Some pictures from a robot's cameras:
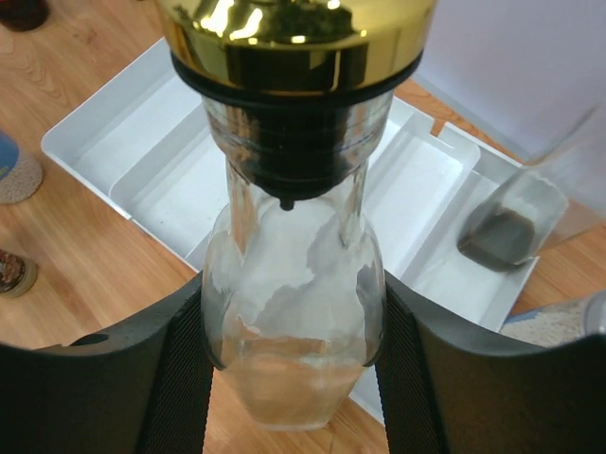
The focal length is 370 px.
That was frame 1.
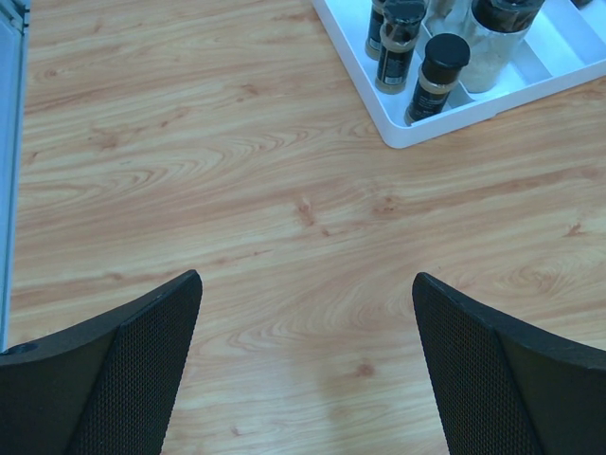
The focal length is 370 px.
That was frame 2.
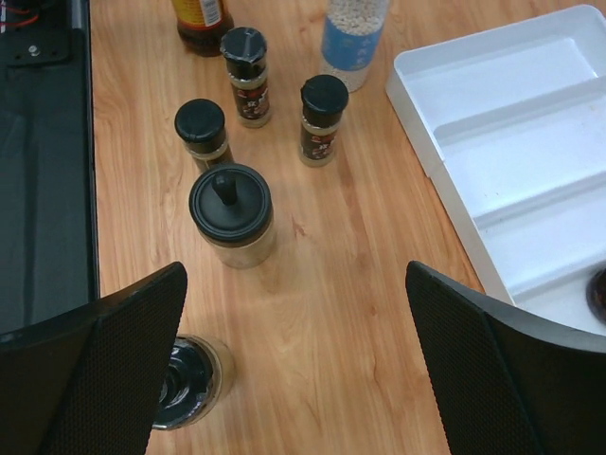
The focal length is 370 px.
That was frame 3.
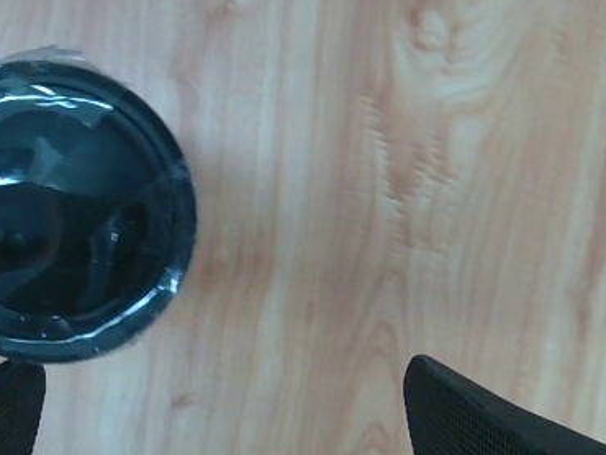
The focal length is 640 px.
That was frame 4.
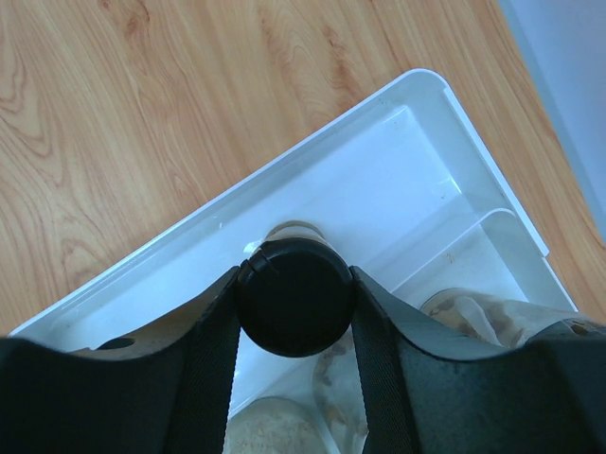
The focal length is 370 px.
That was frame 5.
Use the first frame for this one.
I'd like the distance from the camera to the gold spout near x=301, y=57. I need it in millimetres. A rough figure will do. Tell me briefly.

The depth is 46 millimeters.

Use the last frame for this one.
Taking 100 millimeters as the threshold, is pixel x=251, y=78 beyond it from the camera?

Yes.

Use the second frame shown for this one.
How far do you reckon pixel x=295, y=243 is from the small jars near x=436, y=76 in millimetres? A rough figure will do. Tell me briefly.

approx 212 millimeters

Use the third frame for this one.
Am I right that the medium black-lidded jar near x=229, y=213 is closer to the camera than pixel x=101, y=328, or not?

No.

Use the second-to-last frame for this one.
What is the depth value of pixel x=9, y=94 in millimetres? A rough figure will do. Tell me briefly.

It's roughly 124 millimeters from the lens.

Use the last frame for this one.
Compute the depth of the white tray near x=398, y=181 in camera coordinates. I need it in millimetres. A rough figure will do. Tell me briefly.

Looks like 243 millimeters.

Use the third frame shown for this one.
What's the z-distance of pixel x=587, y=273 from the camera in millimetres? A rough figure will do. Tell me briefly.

That's 377 millimeters.

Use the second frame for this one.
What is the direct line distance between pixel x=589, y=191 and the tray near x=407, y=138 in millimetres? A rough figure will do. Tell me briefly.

The distance is about 206 millimeters.

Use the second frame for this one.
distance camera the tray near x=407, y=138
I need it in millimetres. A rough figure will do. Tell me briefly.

Somewhere near 402 millimeters.

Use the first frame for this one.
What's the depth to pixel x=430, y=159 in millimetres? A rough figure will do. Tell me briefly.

Looks like 395 millimeters.

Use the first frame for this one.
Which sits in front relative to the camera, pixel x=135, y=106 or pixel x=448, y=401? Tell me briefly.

That's pixel x=448, y=401.

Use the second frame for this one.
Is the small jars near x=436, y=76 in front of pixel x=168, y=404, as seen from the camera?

No.

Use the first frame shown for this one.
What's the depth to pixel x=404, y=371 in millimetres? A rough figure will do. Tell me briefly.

Somewhere near 93 millimeters.

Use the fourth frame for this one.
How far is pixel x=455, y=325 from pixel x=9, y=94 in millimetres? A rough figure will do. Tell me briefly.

It's about 194 millimeters.

